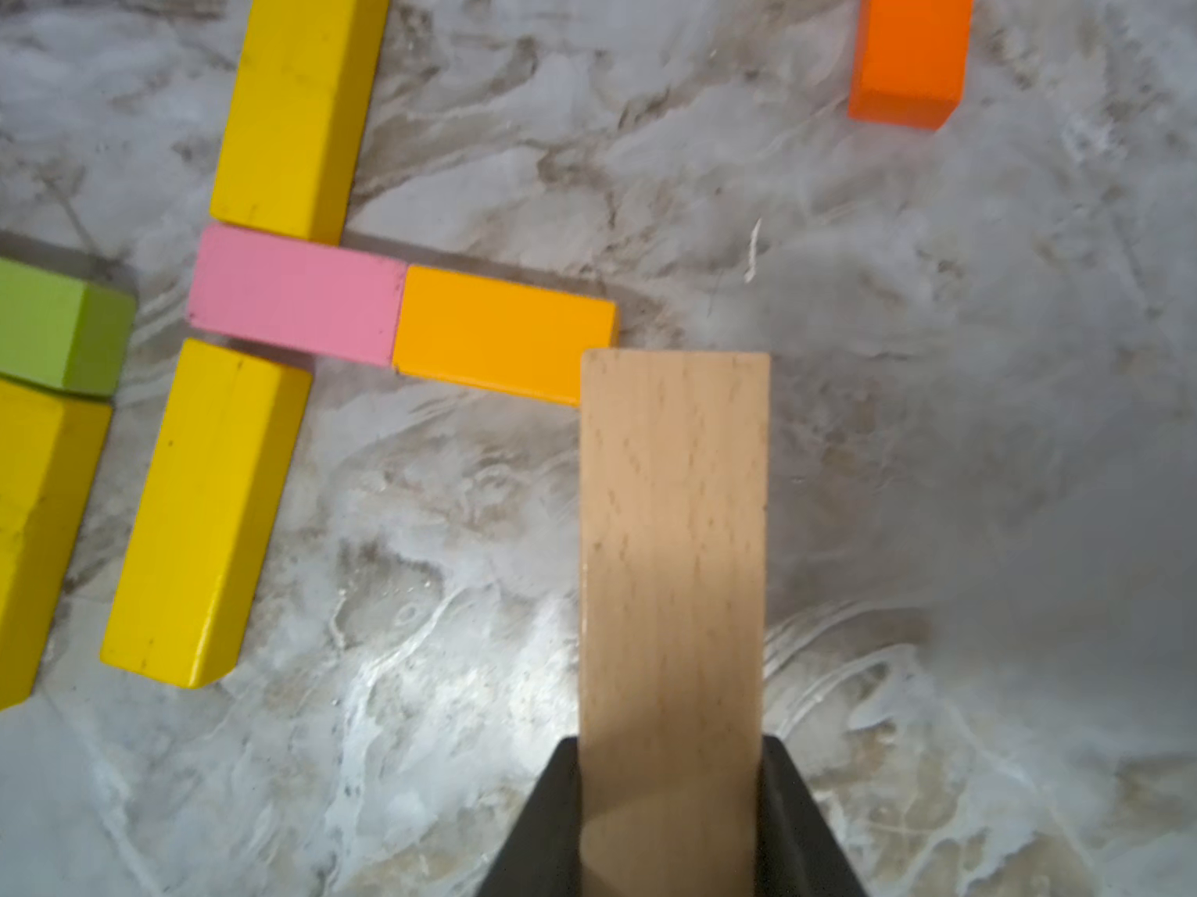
The longest visible dimension of the pink block at <277, 291> is 59 millimeters.
The distance from the camera to the pink block at <277, 291> is 148 millimeters.
In camera coordinates, the orange-yellow block at <486, 334> has a depth of 148 millimeters.
